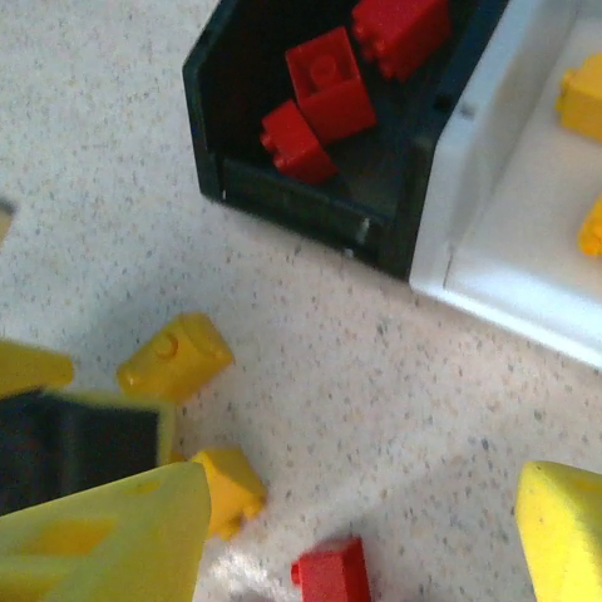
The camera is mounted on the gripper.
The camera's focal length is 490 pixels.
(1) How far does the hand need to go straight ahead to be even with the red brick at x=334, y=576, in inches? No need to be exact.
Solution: Approximately 2 in
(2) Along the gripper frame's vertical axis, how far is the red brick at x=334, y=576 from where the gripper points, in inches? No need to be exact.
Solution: Down 4 in
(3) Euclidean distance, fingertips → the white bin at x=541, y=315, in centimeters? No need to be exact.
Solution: Approximately 12 cm
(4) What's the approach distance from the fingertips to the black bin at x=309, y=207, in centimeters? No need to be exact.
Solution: Approximately 15 cm
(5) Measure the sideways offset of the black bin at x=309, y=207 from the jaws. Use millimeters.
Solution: Left 23 mm
